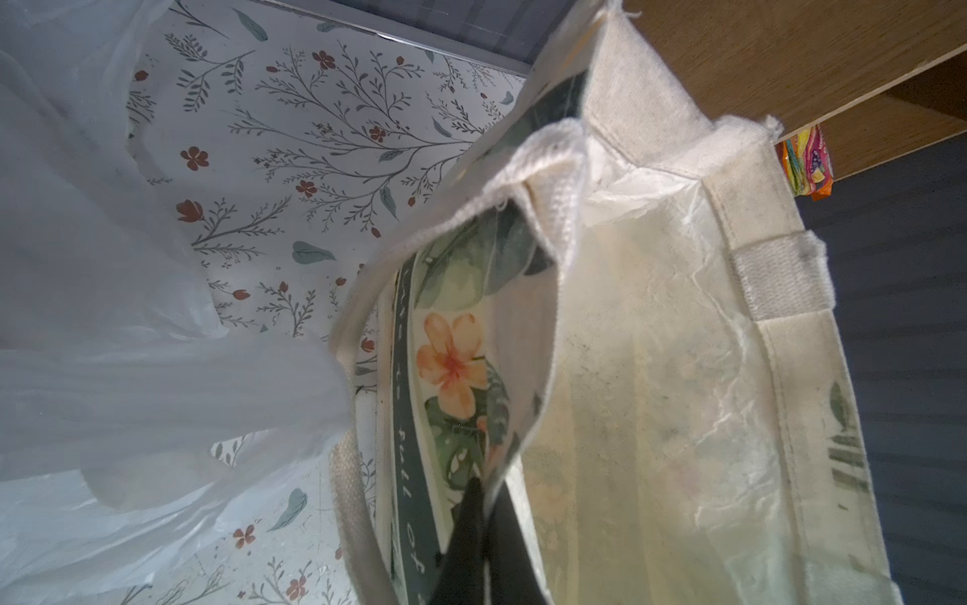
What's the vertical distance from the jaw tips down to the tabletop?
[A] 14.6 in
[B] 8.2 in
[B]

